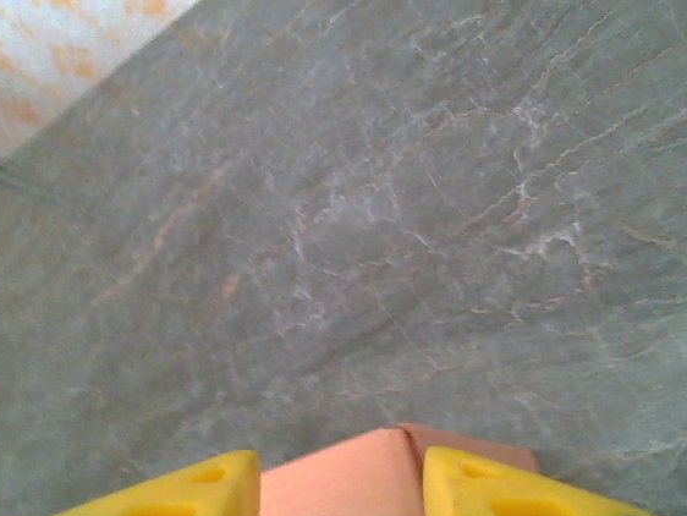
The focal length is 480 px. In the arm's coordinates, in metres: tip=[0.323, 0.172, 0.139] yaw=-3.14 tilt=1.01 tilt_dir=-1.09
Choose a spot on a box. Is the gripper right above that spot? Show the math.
Box: at (333, 492)
Spot straight below the gripper: (406, 472)
Error right in the picture ≈ -0.020 m
Error up in the picture ≈ -0.004 m
Picture right, in the arm's axes = (cos(yaw), sin(yaw)) = (cos(-3.14), sin(-3.14)) = (-1.000, -0.002)
Picture up, in the arm's axes = (-sin(yaw), cos(yaw)) = (0.002, -1.000)
Move = error right * picture right + error up * picture up = -0.020 * (-1.000, -0.002) + (-0.004) * (0.002, -1.000) = (0.020, 0.004) m
Target = tip + move = (0.323, 0.172) + (0.020, 0.004) = (0.343, 0.176) m
Length of the move = sqrt(0.020^2 + 0.004^2) = 0.02040 m
Lined up (within 0.02 m)? 0.02040 >= 0.02, so no
